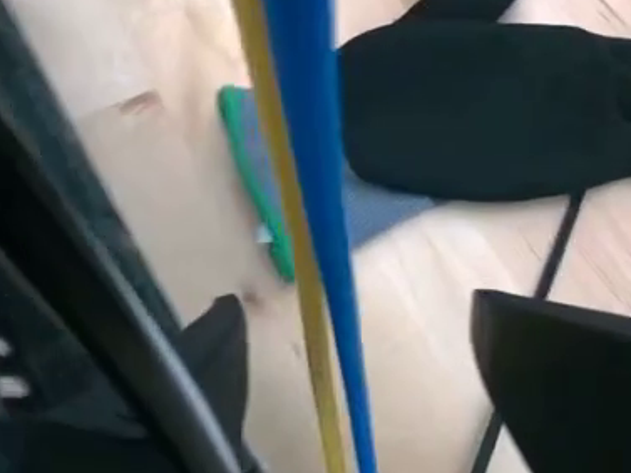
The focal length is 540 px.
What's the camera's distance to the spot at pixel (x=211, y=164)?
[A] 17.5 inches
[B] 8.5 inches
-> [B]
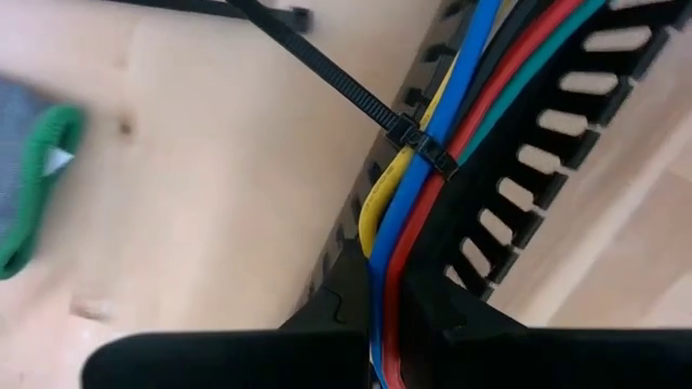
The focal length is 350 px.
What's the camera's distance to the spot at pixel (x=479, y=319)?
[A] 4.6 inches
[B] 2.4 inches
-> [B]
